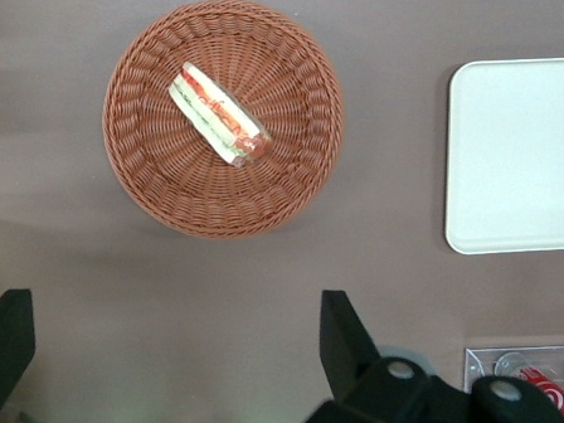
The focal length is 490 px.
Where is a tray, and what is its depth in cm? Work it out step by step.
Location: (531, 163)
Edges: (531, 59), (531, 249)
Size in the image = 249 - 59 = 190 px
Actual size ≈ 25.3 cm
Depth = focal length · actual size / size in the image = 490 · 25.3 / 190 = 65.2 cm
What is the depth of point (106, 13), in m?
0.600
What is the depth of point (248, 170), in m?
0.619
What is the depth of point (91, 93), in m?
0.616
